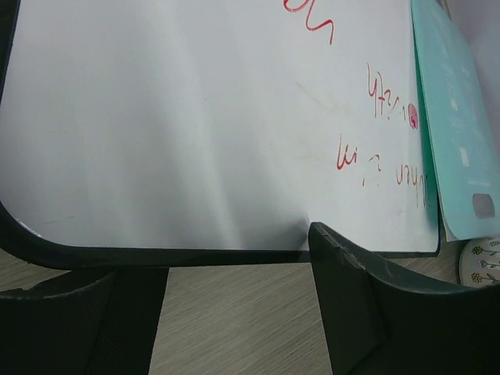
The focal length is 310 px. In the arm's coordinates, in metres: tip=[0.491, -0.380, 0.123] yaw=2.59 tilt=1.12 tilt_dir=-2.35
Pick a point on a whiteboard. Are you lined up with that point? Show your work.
Whiteboard: pixel (212, 126)
Going straight down, the gripper lands at: (243, 226)
Error right in the picture ≈ -0.023 m
Error up in the picture ≈ 0.041 m
Picture right, in the arm's axes = (cos(yaw), sin(yaw)) = (cos(2.59), sin(2.59)) = (-0.852, 0.524)
Picture up, in the arm's axes = (-sin(yaw), cos(yaw)) = (-0.524, -0.852)
Move = error right × picture right + error up × picture up = -0.023 × (-0.852, 0.524) + 0.041 × (-0.524, -0.852) = (-0.002, -0.047) m
New position = tip + move = (0.491, -0.380) + (-0.002, -0.047) = (0.489, -0.427) m
Length of the move = √((-0.002)² + (-0.047)²) = 0.047 m
Lined up (within 0.02 m)? 0.047 ≥ 0.02, so no
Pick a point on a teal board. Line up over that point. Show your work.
Teal board: pixel (457, 117)
Going straight down, the gripper lands at: (243, 226)
Error right in the picture ≈ 0.309 m
Error up in the picture ≈ 0.142 m
Picture right, in the arm's axes = (cos(yaw), sin(yaw)) = (cos(2.59), sin(2.59)) = (-0.852, 0.524)
Picture up, in the arm's axes = (-sin(yaw), cos(yaw)) = (-0.524, -0.852)
Move = error right × picture right + error up × picture up = 0.309 × (-0.852, 0.524) + 0.142 × (-0.524, -0.852) = (-0.338, 0.041) m
New position = tip + move = (0.491, -0.380) + (-0.338, 0.041) = (0.153, -0.339) m
Length of the move = √((-0.338)² + 0.041²) = 0.340 m
Lined up already (within 0.02 m)? 0.340 ≥ 0.02, so no
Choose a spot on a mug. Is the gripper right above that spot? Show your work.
Mug: pixel (483, 262)
Going straight down, the gripper lands at: (243, 226)
Error right in the picture ≈ 0.335 m
Error up in the picture ≈ -0.027 m
Picture right, in the arm's axes = (cos(yaw), sin(yaw)) = (cos(2.59), sin(2.59)) = (-0.852, 0.524)
Picture up, in the arm's axes = (-sin(yaw), cos(yaw)) = (-0.524, -0.852)
Move = error right × picture right + error up × picture up = 0.335 × (-0.852, 0.524) + (-0.027) × (-0.524, -0.852) = (-0.271, 0.199) m
New position = tip + move = (0.491, -0.380) + (-0.271, 0.199) = (0.220, -0.181) m
Length of the move = √((-0.271)² + 0.199²) = 0.336 m
Lined up (within 0.02 m)? 0.336 ≥ 0.02, so no
